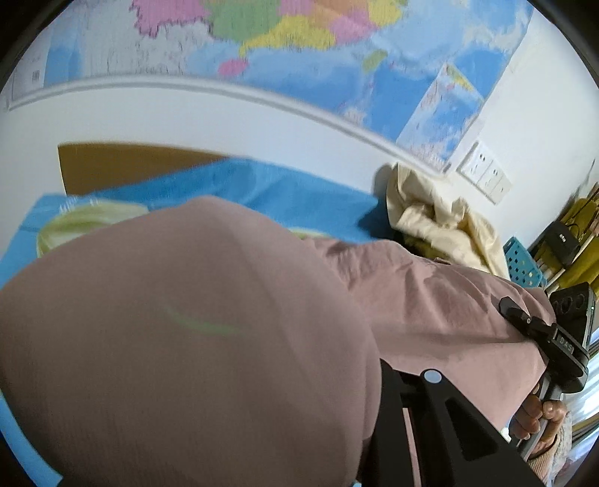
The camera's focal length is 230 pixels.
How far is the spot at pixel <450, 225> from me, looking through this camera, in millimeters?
It's roughly 330 millimeters from the lens.
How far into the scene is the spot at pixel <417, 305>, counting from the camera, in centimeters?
I'd say 17.2 centimeters.
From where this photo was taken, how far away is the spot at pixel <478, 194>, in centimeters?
Depth: 42.6 centimeters.
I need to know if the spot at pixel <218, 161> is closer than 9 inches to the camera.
no
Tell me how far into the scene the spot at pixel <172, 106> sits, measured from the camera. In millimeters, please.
It's about 218 millimeters away.
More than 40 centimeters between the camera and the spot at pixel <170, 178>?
no
